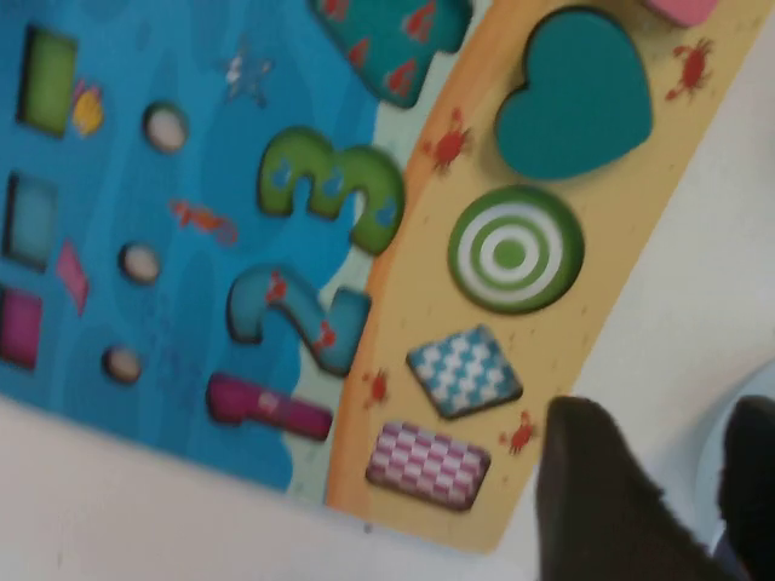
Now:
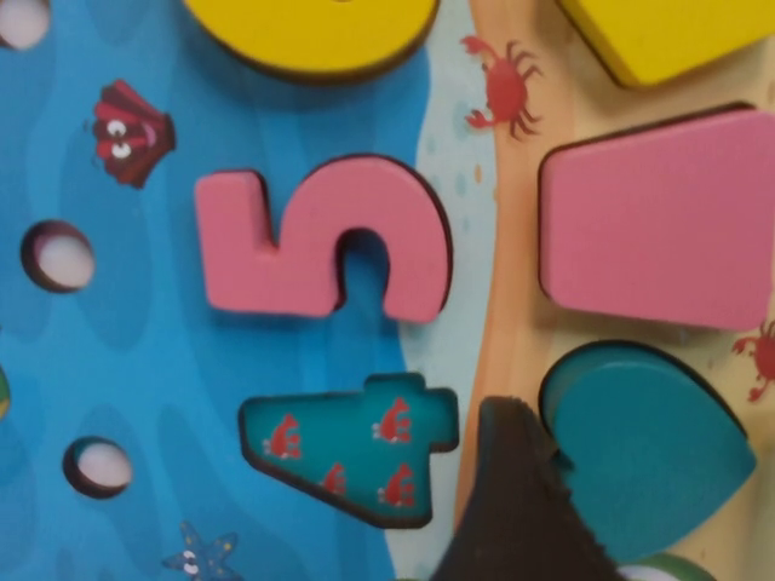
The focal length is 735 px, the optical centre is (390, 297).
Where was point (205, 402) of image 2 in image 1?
out of view
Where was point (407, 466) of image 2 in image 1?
[415, 59]
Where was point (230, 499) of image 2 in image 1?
[282, 32]
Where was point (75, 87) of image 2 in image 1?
out of view
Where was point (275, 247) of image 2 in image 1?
out of view
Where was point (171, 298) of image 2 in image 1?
out of view
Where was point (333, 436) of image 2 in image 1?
[372, 13]
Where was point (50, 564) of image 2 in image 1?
[132, 33]
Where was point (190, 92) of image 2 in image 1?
out of view
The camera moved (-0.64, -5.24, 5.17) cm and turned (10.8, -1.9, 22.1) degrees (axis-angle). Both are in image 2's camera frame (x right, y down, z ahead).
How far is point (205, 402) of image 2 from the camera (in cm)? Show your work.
Same point in image 1: out of view, so can't triangulate
Depth ≈ 12.7 cm
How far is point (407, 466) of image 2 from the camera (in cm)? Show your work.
Same point in image 1: (415, 59)
Lens distortion: small
With the camera's turn undone = (415, 59) rotated by (-10.8, 1.9, -22.1) degrees = (375, 205)
Disparity in y = 205 - 466 = -261 px
Pixels from centre = 205 - 297 = -92 px
Depth = (focal length × move down - pixels from centre × move ahead) / disparity = (735 × (-5.24) - (-92) × 5.17) / (-261) = (-3851.4 - (-475.64)) / (-261) = -3375.76 / (-261) = 12.9 cm
